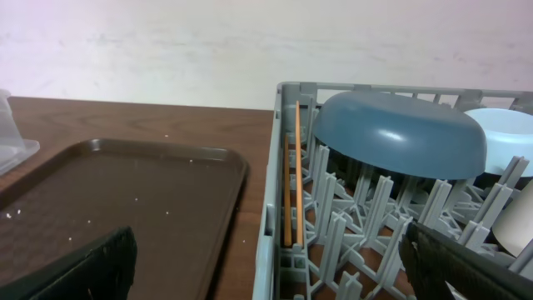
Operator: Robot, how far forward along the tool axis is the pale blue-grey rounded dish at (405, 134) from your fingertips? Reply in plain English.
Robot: The approach depth from the fingertips to the pale blue-grey rounded dish at (405, 134) is about 171 millimetres.
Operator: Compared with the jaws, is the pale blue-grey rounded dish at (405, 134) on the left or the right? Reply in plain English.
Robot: In this image, the pale blue-grey rounded dish at (405, 134) sits on the gripper's right.
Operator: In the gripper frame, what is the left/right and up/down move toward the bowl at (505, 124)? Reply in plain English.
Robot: The sideways and vertical offset from the gripper's axis to the bowl at (505, 124) is 302 millimetres right and 41 millimetres down.
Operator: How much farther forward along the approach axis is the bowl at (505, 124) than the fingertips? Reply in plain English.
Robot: Only counting the approach direction, the bowl at (505, 124) is forward of the fingertip plane by 249 millimetres.
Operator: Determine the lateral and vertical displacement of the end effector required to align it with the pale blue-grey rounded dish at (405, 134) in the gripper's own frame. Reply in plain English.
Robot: The in-plane displacement from the gripper axis to the pale blue-grey rounded dish at (405, 134) amounts to 136 millimetres right and 24 millimetres down.
